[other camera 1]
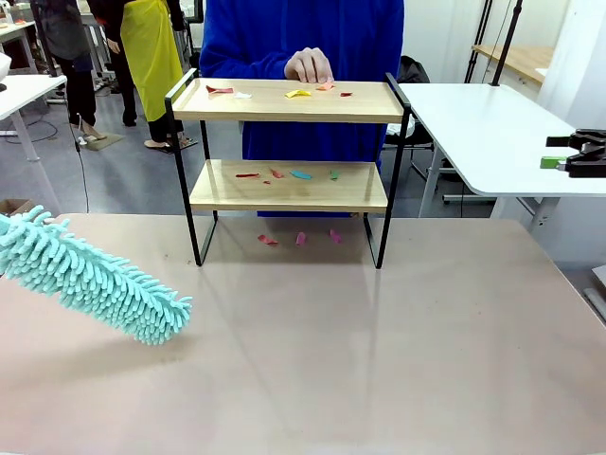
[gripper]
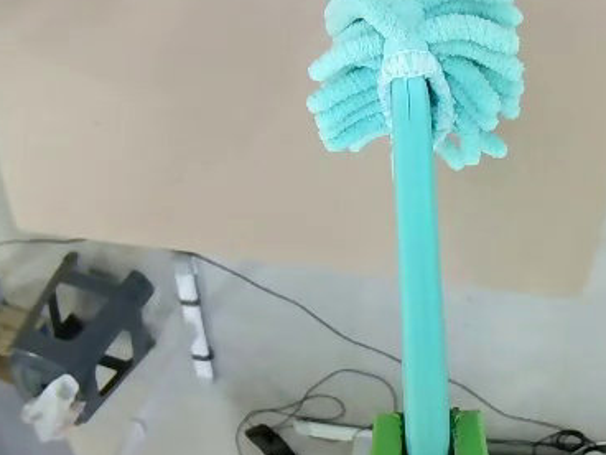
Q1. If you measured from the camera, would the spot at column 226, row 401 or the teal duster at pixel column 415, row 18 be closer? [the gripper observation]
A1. the teal duster at pixel column 415, row 18

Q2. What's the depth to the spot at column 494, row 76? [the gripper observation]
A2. approximately 0.17 meters

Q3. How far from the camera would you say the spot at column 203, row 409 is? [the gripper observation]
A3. approximately 2.13 meters

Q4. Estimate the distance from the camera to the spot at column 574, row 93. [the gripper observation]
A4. approximately 0.42 meters

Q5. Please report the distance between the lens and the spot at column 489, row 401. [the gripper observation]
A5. approximately 1.74 meters

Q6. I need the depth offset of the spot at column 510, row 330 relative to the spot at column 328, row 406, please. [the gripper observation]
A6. approximately -0.34 meters

